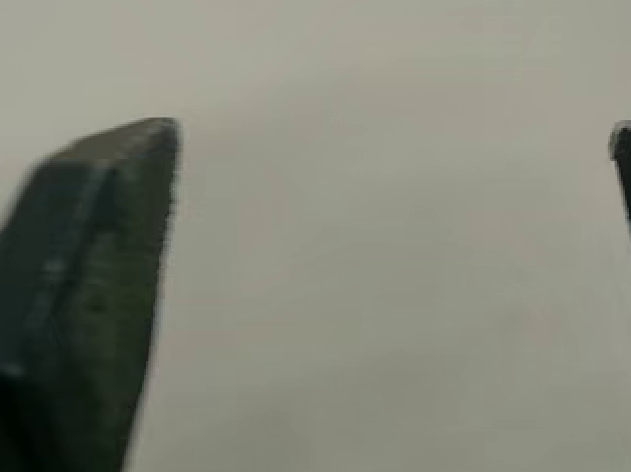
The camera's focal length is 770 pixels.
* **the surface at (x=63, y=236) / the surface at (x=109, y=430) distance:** 1.9cm
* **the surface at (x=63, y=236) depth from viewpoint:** 6.5cm
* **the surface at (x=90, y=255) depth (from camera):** 6.7cm
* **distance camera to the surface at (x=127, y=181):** 7.6cm
